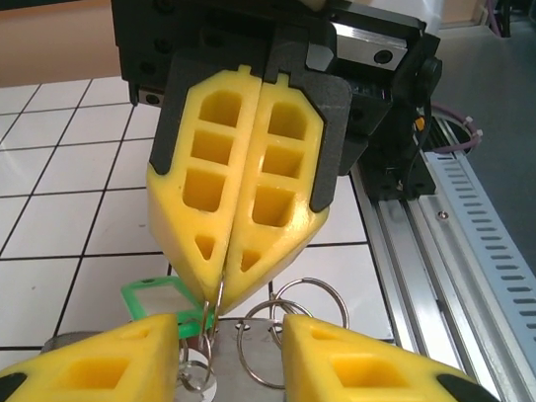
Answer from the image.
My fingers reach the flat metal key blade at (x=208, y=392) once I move 1.4 cm to the left, 20.3 cm down and 13.2 cm forward.
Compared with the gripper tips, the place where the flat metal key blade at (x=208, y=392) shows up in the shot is lower.
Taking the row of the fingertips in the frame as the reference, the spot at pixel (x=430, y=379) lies below it.
